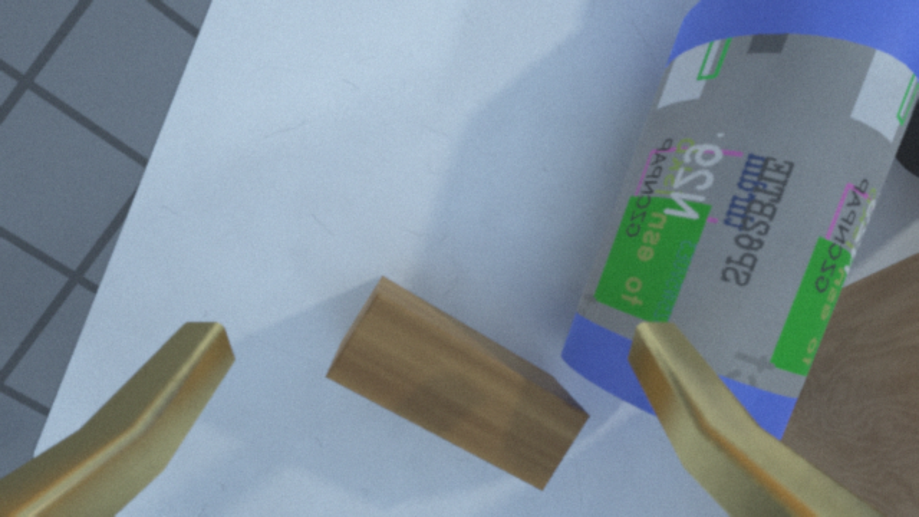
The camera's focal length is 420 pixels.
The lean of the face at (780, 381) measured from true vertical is 80°.
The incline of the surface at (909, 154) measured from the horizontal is 82°.
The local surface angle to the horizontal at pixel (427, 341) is 0°.
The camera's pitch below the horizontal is 80°.
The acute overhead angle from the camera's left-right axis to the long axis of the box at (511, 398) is 32°.
